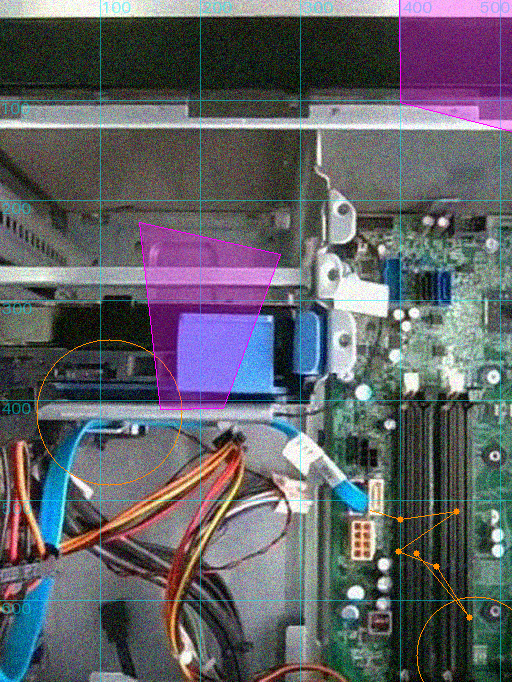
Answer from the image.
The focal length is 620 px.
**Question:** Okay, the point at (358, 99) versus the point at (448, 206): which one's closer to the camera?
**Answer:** That would be the point at (358, 99).

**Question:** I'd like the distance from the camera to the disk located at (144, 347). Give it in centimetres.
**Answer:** About 17.3 centimetres.

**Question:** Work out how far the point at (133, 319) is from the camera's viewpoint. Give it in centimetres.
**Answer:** The point at (133, 319) sits about 17.4 centimetres away.

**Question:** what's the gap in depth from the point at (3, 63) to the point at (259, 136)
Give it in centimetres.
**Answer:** Depth difference is 6.5 centimetres.

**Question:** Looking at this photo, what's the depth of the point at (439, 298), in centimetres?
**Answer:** 30.4 centimetres from the camera.

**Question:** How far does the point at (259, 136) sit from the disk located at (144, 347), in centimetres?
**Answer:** Close to 9.7 centimetres.

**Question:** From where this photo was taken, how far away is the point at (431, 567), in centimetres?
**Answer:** It's 29.6 centimetres away.

